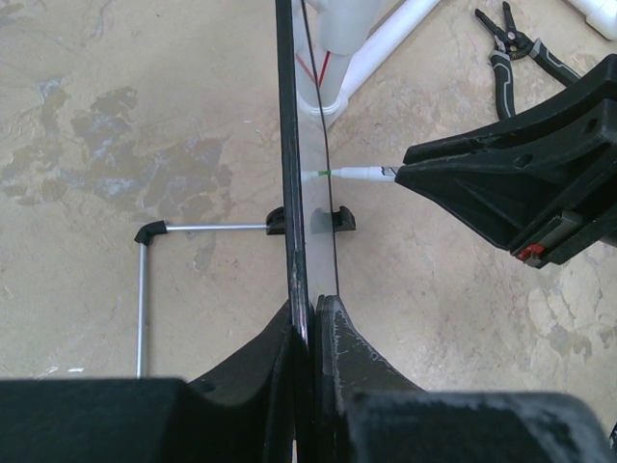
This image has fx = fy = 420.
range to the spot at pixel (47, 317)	12 inches
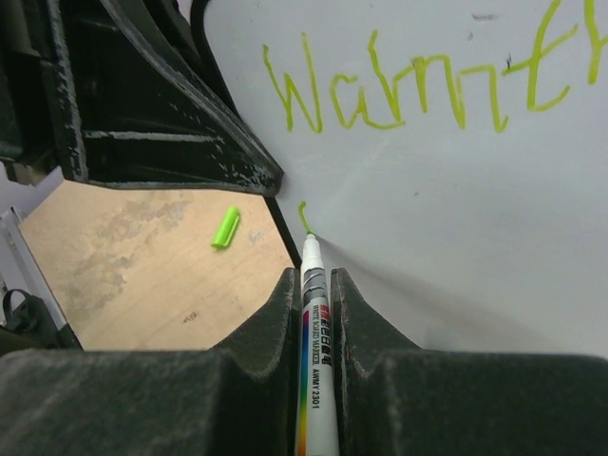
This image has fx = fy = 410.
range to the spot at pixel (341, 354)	4 inches
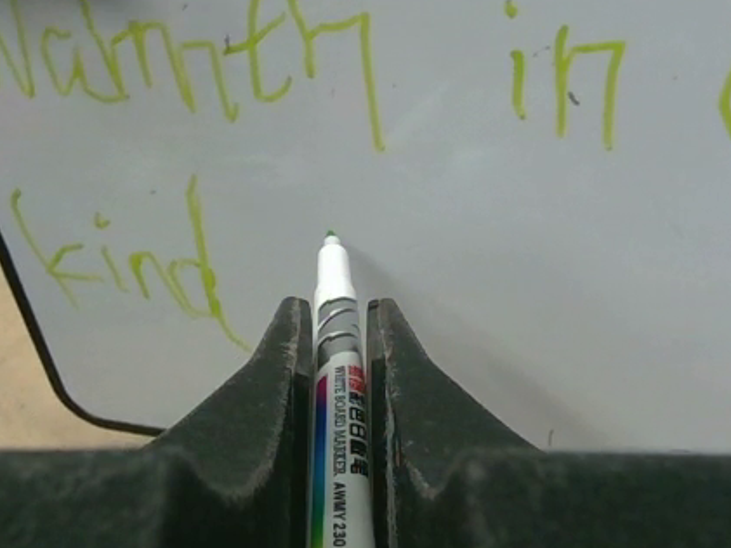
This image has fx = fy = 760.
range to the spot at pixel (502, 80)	7 inches
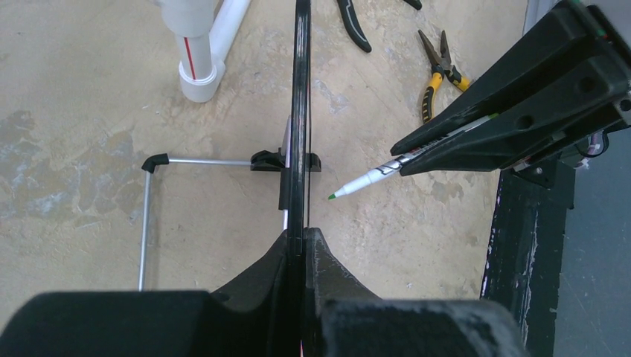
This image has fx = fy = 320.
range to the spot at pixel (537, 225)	17 inches
